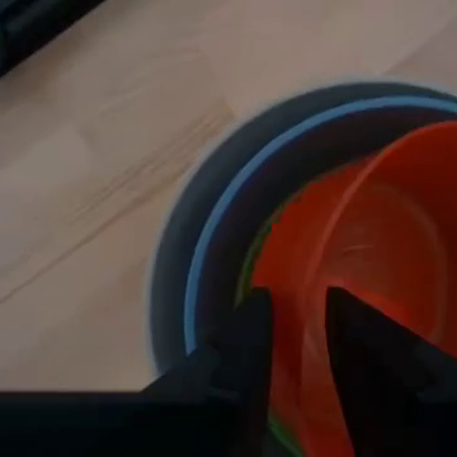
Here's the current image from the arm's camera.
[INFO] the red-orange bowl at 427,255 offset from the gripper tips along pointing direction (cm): 5.1
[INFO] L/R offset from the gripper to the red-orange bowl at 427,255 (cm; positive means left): -5.3
